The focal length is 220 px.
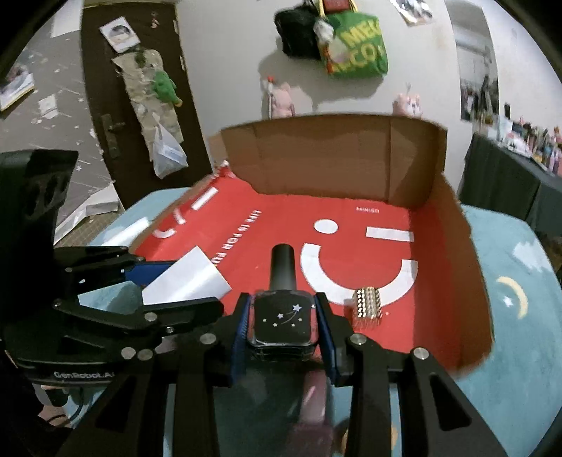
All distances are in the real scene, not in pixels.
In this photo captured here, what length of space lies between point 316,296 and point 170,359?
79 millimetres

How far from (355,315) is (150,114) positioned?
4.507ft

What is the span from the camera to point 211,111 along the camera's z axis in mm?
1270

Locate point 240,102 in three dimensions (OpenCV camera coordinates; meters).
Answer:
(-0.267, -0.926, 1.170)

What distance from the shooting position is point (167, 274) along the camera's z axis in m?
0.136

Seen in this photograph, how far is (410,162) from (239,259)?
0.876ft

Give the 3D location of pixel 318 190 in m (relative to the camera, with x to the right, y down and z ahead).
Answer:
(0.060, -0.088, 0.343)

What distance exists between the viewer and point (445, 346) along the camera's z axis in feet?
0.399

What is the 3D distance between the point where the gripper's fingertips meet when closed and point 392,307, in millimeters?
115

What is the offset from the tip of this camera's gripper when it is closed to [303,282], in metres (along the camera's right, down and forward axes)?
(0.021, 0.003, 0.090)

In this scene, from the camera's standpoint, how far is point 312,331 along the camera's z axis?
0.094 m

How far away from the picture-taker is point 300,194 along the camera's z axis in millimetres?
363

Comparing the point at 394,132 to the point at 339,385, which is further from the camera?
the point at 394,132

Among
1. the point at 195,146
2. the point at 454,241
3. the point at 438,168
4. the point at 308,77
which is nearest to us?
the point at 454,241

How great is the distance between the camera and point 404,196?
0.917ft

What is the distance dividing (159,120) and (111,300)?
1.195 metres

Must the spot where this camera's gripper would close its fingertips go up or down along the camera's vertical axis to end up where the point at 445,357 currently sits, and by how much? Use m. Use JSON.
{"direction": "down", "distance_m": 0.052}

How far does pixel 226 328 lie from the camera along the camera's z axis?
86 mm

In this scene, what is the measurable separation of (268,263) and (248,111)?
131.6 centimetres

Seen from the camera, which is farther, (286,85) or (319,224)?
(286,85)

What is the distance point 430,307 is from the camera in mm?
160

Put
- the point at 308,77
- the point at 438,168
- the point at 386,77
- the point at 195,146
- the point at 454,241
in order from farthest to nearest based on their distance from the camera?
1. the point at 195,146
2. the point at 308,77
3. the point at 386,77
4. the point at 438,168
5. the point at 454,241

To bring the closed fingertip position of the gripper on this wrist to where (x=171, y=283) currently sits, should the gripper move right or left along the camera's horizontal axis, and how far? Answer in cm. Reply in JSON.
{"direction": "left", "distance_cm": 7.4}

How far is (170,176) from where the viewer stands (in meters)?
1.219

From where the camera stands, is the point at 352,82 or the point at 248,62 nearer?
the point at 352,82

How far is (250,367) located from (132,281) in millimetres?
118

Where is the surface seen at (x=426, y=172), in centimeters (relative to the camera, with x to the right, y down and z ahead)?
(20.4, -10.1, 24.2)
